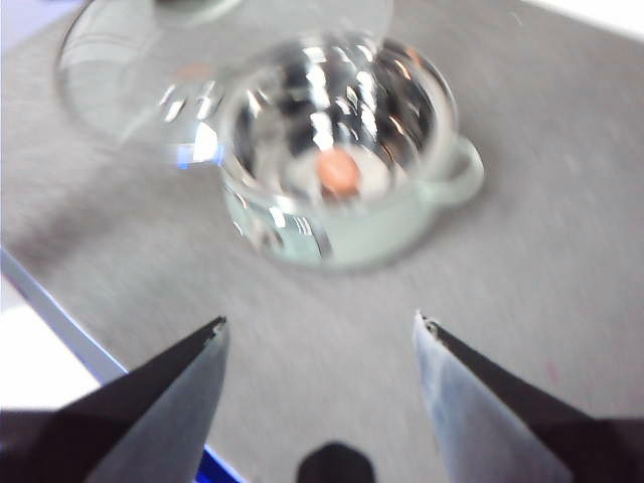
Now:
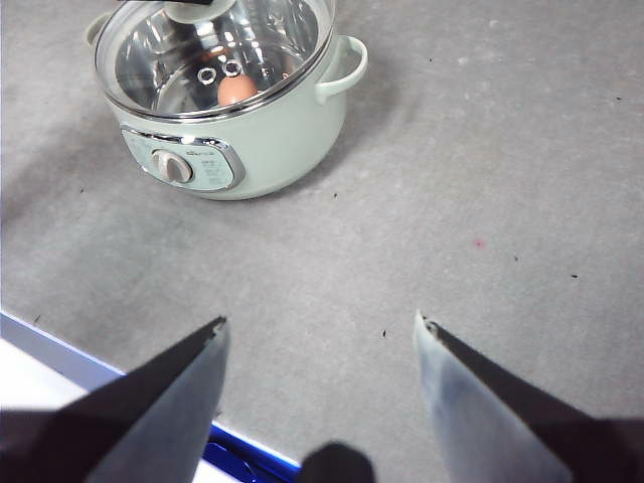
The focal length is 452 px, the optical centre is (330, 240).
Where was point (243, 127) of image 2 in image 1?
[341, 223]
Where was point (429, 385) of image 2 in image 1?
on the gripper
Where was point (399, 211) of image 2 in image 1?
[476, 316]
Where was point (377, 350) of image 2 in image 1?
[428, 465]
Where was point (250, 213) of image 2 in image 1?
[324, 281]
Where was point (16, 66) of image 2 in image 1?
[129, 75]
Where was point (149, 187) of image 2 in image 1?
[233, 231]
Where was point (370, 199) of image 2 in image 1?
[447, 295]
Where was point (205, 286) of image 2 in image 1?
[269, 349]
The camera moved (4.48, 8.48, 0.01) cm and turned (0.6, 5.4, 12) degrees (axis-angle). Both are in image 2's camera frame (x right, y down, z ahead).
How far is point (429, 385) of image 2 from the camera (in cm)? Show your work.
Same point in image 1: it moves with the camera, so can't triangulate
Depth ≈ 12.0 cm
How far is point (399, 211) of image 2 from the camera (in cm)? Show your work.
Same point in image 1: (476, 316)
Lens distortion: small
Without the rotation = (476, 316) rotated by (-0.6, -5.4, -12) degrees = (443, 292)
Parallax in y = 292 - 211 = 81 px
Pixels from centre = 292 - 240 = 52 px
Depth = (focal length × move down - pixels from centre × move ahead) / parallax = (452 × 8.48 - 52 × 0.01) / 81 = (3832.96 - 0.52) / 81 = 3832.44 / 81 = 47.3 cm
